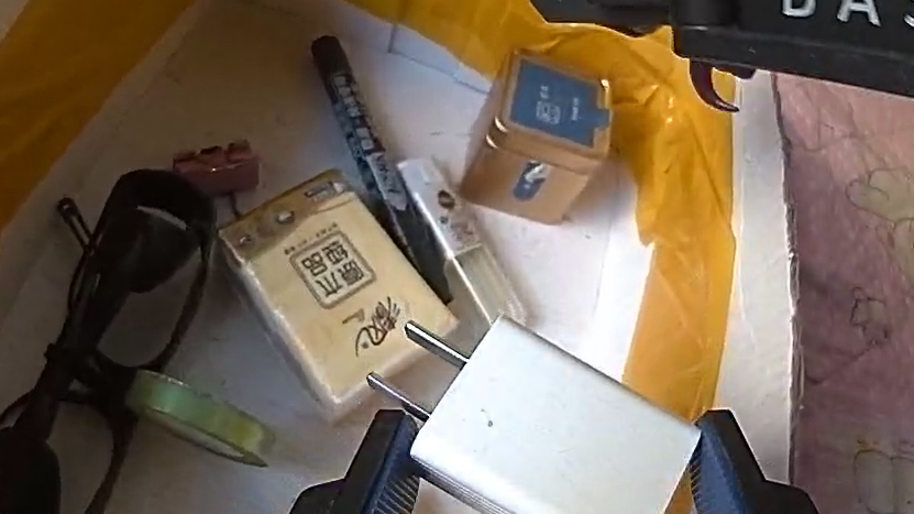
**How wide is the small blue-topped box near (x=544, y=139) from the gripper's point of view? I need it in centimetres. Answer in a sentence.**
I'd estimate 4.9 centimetres.

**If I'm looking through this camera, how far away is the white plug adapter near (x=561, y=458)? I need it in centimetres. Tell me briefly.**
10.7 centimetres, roughly.

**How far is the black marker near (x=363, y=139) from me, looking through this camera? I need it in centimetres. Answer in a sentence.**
It's 26.3 centimetres away.

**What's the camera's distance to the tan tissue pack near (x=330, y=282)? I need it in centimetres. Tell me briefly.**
21.6 centimetres, roughly.

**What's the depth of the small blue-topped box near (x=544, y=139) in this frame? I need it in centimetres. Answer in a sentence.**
That's 25.2 centimetres.

